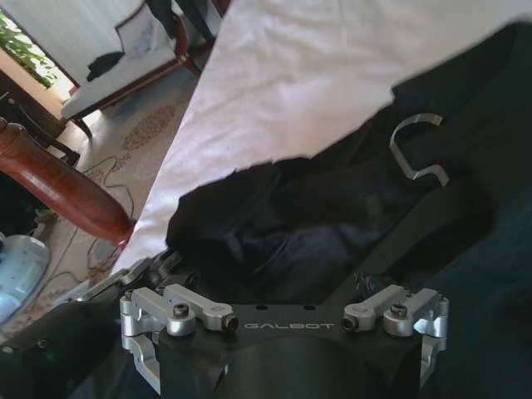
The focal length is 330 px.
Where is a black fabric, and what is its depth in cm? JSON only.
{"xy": [105, 61], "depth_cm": 342.7}
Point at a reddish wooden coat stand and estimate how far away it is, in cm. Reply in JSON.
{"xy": [58, 184], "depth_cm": 63.9}
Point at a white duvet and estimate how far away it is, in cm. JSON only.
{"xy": [298, 71], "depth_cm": 61.4}
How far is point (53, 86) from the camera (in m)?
4.848
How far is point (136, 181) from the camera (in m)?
2.208
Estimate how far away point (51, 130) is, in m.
4.220
